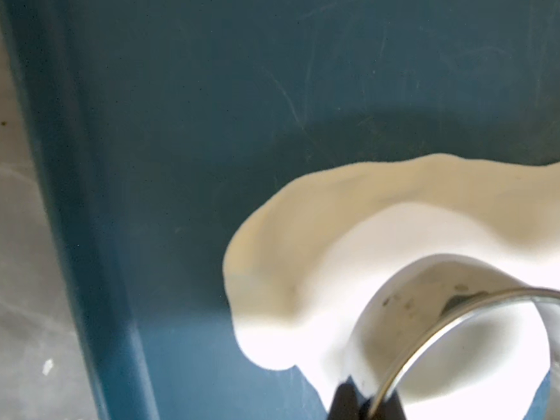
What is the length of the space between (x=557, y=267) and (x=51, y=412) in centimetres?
17.0

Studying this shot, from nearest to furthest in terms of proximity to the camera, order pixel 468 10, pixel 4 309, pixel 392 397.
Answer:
pixel 392 397 < pixel 468 10 < pixel 4 309

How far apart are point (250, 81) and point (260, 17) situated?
1.7cm

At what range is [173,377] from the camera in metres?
0.146

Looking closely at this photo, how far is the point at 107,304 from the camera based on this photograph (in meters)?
0.137

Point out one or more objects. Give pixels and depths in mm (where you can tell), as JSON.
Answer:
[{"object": "wrapper", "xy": [464, 358]}, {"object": "white dough", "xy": [412, 205], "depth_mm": 134}, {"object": "steel ring", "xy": [432, 289]}]

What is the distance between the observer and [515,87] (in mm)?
127

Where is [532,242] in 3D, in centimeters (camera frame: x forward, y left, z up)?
(13.8, -8.9, -1.1)

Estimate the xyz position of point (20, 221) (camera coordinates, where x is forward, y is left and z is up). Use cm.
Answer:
(13.8, 7.1, -0.2)

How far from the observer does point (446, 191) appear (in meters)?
0.134

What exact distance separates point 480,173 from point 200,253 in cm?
9.2

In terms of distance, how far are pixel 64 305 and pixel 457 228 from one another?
123 mm

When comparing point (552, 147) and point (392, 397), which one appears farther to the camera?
point (552, 147)

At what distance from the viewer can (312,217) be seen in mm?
134

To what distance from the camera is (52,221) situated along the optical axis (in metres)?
0.128

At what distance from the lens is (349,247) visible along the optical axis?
136 millimetres

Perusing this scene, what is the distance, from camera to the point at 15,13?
0.383ft

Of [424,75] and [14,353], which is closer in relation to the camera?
[424,75]
